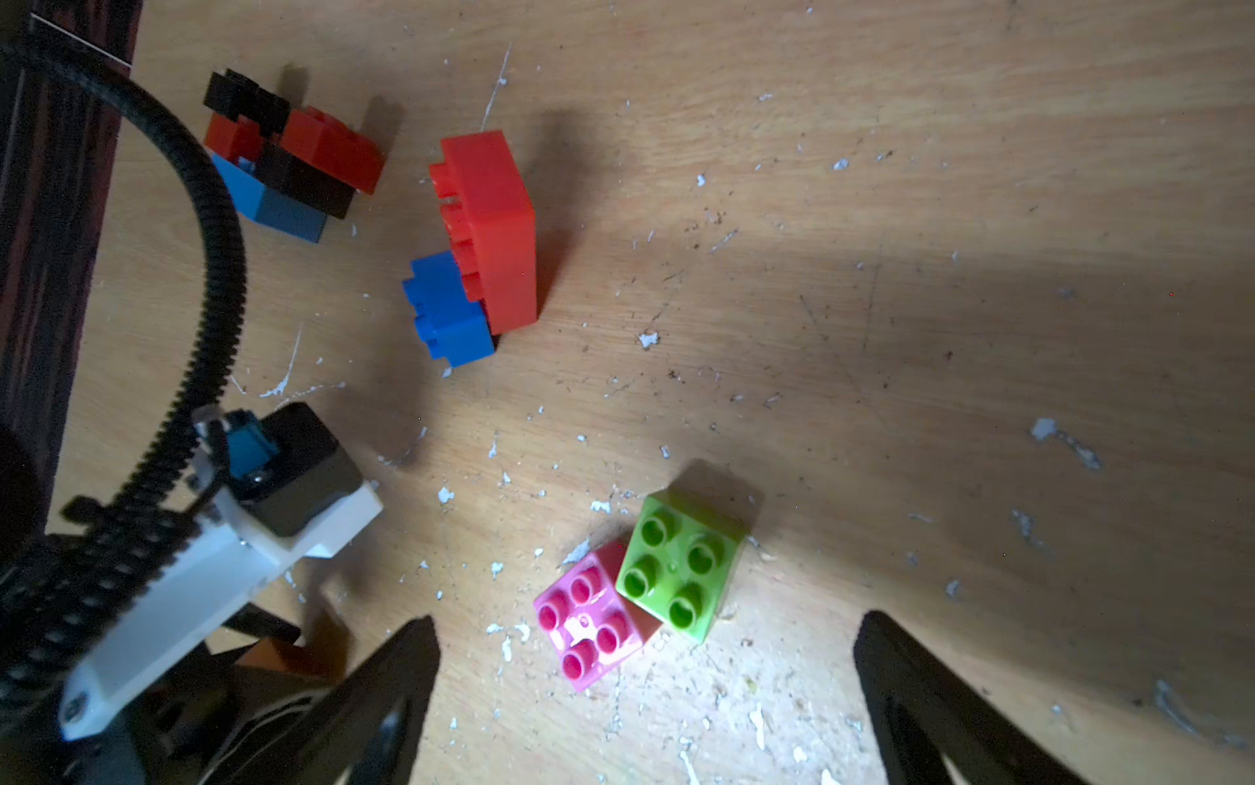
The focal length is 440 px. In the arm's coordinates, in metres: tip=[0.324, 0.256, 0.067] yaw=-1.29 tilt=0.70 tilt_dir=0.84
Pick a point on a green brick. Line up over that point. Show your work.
Green brick: at (686, 543)
Spot straight below the gripper: (687, 589)
Gap right in the image ≈ -0.001 m
Gap up in the image ≈ 0.012 m
Image right, in the arm's axes = (cos(yaw), sin(yaw)) = (cos(-1.29), sin(-1.29)) = (0.277, -0.961)
Image up, in the arm's axes = (-sin(yaw), cos(yaw)) = (0.961, 0.277)
Move = gap right × image right + gap up × image up = -0.001 × (0.277, -0.961) + 0.012 × (0.961, 0.277) = (0.011, 0.004) m
Goal = tip + move = (0.324, 0.256) + (0.011, 0.004) = (0.335, 0.260) m
Distance to move = √(0.011² + 0.004²) = 0.012 m
Already lined up (within 0.02 m)? 0.012 < 0.02, so yes
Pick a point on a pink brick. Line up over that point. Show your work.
Pink brick: at (595, 625)
Spot straight below the gripper: (687, 589)
Gap right in the image ≈ -0.033 m
Gap up in the image ≈ -0.016 m
Image right, in the arm's axes = (cos(yaw), sin(yaw)) = (cos(-1.29), sin(-1.29)) = (0.277, -0.961)
Image up, in the arm's axes = (-sin(yaw), cos(yaw)) = (0.961, 0.277)
Move = gap right × image right + gap up × image up = -0.033 × (0.277, -0.961) + (-0.016) × (0.961, 0.277) = (-0.025, 0.027) m
Goal = tip + move = (0.324, 0.256) + (-0.025, 0.027) = (0.299, 0.283) m
Distance to move = √((-0.025)² + 0.027²) = 0.037 m
Already lined up (within 0.02 m)? 0.037 ≥ 0.02, so no
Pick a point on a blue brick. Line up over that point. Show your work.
Blue brick: at (451, 322)
Spot straight below the gripper: (687, 589)
Gap right in the image ≈ -0.088 m
Gap up in the image ≈ 0.081 m
Image right, in the arm's axes = (cos(yaw), sin(yaw)) = (cos(-1.29), sin(-1.29)) = (0.277, -0.961)
Image up, in the arm's axes = (-sin(yaw), cos(yaw)) = (0.961, 0.277)
Move = gap right × image right + gap up × image up = -0.088 × (0.277, -0.961) + 0.081 × (0.961, 0.277) = (0.053, 0.107) m
Goal = tip + move = (0.324, 0.256) + (0.053, 0.107) = (0.377, 0.363) m
Distance to move = √(0.053² + 0.107²) = 0.119 m
Already lined up (within 0.02 m)? 0.119 ≥ 0.02, so no
